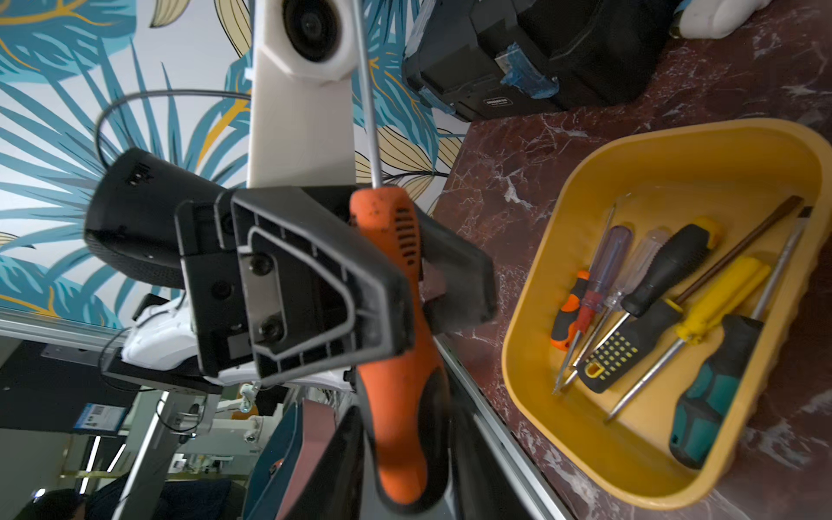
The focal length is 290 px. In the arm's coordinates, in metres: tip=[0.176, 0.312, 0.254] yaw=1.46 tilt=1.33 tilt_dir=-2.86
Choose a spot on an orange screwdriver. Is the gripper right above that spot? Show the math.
Orange screwdriver: at (404, 405)
Spot straight below the gripper: (696, 463)
Error right in the picture ≈ 0.023 m, ignoring height (the point only appears left of the landing spot because of the viewpoint)
Error up in the picture ≈ -0.002 m
Picture right, in the arm's axes = (cos(yaw), sin(yaw)) = (cos(1.46), sin(1.46)) = (0.111, 0.994)
Picture up, in the arm's axes = (-sin(yaw), cos(yaw)) = (-0.994, 0.111)
Move = error right · picture right + error up · picture up = 0.023 · (0.111, 0.994) + (-0.002) · (-0.994, 0.111) = (0.005, 0.023) m
Goal = tip + move = (0.176, 0.312) + (0.005, 0.023) = (0.181, 0.335) m
Length of the move = √(0.005² + 0.023²) = 0.024 m
Lined up (within 0.02 m)? 0.024 ≥ 0.02, so no
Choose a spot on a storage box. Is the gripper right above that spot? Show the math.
Storage box: at (518, 360)
Spot straight below the gripper: (696, 463)
Error right in the picture ≈ -0.101 m
Error up in the picture ≈ 0.086 m
Picture right, in the arm's axes = (cos(yaw), sin(yaw)) = (cos(1.46), sin(1.46)) = (0.111, 0.994)
Picture up, in the arm's axes = (-sin(yaw), cos(yaw)) = (-0.994, 0.111)
Move = error right · picture right + error up · picture up = -0.101 · (0.111, 0.994) + 0.086 · (-0.994, 0.111) = (-0.097, -0.091) m
Goal = tip + move = (0.176, 0.312) + (-0.097, -0.091) = (0.079, 0.221) m
Length of the move = √((-0.097)² + (-0.091)²) = 0.133 m
Lined up (within 0.02 m)? 0.133 ≥ 0.02, so no
